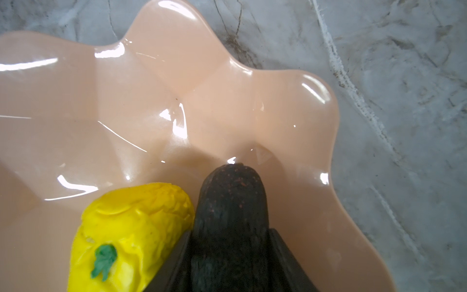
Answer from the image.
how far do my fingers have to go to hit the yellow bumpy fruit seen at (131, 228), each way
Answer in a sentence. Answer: The three-part move needed to put the fingertips on the yellow bumpy fruit seen at (131, 228) is 2.0 inches left, 0.6 inches up and 0.3 inches back.
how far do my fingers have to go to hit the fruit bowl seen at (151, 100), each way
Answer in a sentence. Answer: The three-part move needed to put the fingertips on the fruit bowl seen at (151, 100) is 2.5 inches left, 2.4 inches up and 2.6 inches forward.
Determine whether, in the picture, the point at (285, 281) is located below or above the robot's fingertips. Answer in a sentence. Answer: The point at (285, 281) appears below the robot's fingertips in the picture.
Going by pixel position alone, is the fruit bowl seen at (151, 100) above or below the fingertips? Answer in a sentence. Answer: The fruit bowl seen at (151, 100) appears above the fingertips in the picture.
